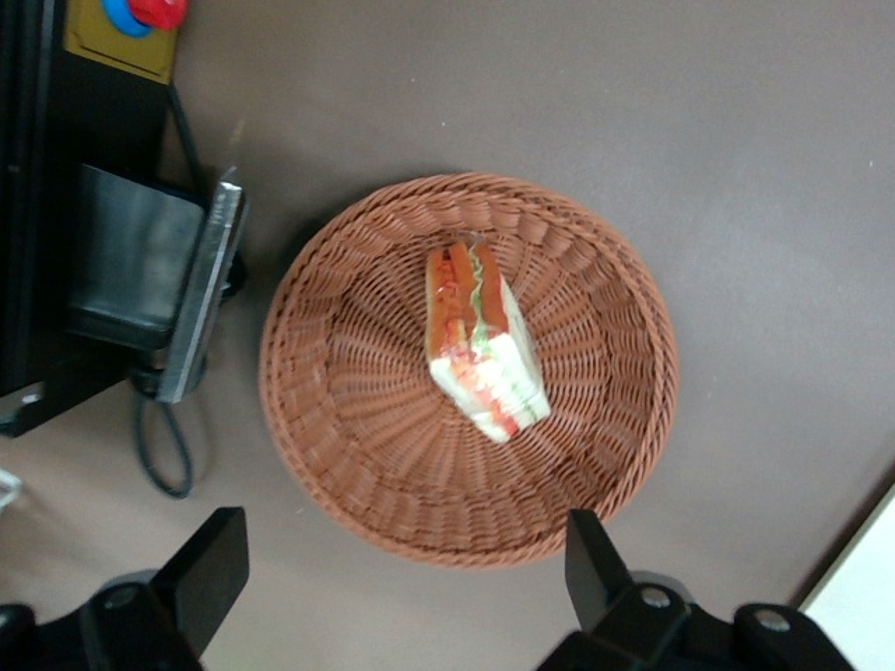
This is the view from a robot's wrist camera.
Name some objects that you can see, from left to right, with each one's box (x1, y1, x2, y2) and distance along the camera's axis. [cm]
brown wicker basket: [260, 173, 677, 568]; 43.9 cm
wrapped sandwich: [427, 243, 550, 443]; 29.2 cm

